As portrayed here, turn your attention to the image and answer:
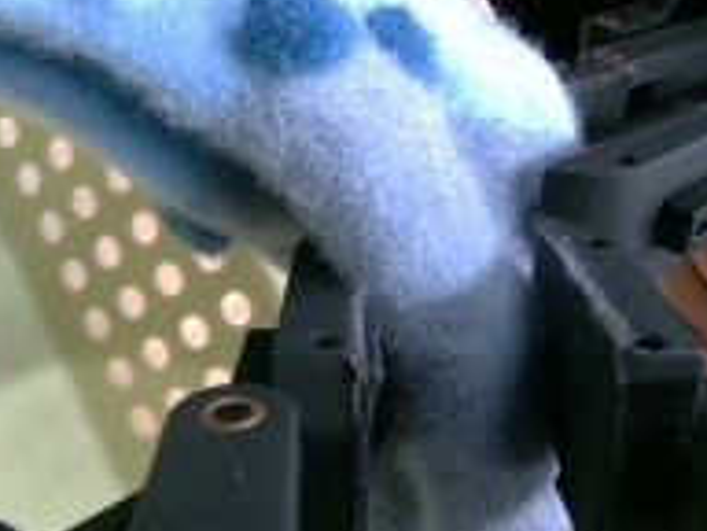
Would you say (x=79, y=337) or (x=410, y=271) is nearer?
(x=410, y=271)

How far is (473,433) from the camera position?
0.091 metres

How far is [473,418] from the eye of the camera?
0.091m

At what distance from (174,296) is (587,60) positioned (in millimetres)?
118

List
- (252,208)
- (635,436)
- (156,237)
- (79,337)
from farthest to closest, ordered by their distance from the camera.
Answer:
(79,337), (156,237), (252,208), (635,436)

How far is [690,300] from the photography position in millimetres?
192

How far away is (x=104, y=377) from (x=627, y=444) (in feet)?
0.603

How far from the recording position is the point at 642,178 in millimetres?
106

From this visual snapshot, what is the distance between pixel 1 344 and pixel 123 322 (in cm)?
3.6

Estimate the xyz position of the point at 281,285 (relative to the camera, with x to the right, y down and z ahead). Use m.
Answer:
(-0.017, 0.005, 0.194)

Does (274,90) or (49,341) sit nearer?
(274,90)

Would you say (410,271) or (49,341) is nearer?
(410,271)

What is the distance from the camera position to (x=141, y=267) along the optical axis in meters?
0.214

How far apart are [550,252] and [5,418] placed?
0.582 ft

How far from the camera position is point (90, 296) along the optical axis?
0.737 feet

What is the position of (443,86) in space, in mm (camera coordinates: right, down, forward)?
(11, -22, 98)

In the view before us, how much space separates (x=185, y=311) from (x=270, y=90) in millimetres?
132

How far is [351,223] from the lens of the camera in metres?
0.087

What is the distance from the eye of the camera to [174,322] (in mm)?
212

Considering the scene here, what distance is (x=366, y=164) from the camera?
8.6 centimetres

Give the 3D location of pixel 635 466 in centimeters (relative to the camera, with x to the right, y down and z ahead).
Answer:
(2.6, 1.8, 7.2)

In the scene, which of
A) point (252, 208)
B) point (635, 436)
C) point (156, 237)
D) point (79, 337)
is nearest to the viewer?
point (635, 436)
